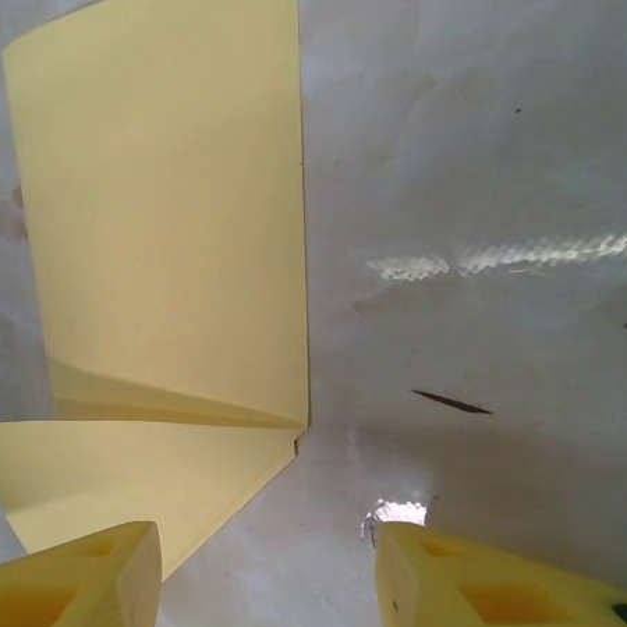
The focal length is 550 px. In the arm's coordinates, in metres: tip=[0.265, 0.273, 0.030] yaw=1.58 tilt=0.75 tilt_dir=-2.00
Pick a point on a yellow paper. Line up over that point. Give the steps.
Yellow paper: at (91, 486)
Going straight down, the gripper lands at: (338, 503)
Gap right in the picture ≈ -0.087 m
Gap up in the picture ≈ -0.021 m, ignoring height (the point only appears above the landing spot because of the viewpoint)
Picture right, in the arm's axes = (cos(yaw), sin(yaw)) = (cos(1.58), sin(1.58)) = (-0.009, 1.000)
Picture up, in the arm's axes = (-sin(yaw), cos(yaw)) = (-1.000, -0.009)
Move = gap right · picture right + gap up · picture up = -0.087 · (-0.009, 1.000) + (-0.021) · (-1.000, -0.009) = (0.022, -0.087) m
Goal = tip + move = (0.265, 0.273) + (0.022, -0.087) = (0.287, 0.186) m
Length of the move = √(0.022² + (-0.087)²) = 0.090 m
Lined up already (within 0.02 m)? 0.090 ≥ 0.02, so no
